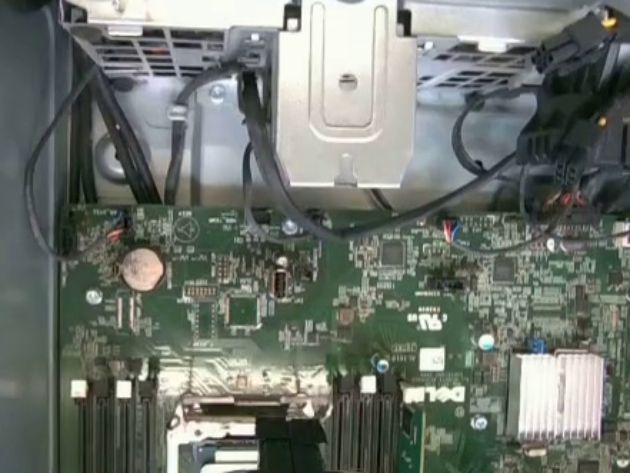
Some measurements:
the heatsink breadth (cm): 5.0
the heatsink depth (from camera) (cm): 28.4
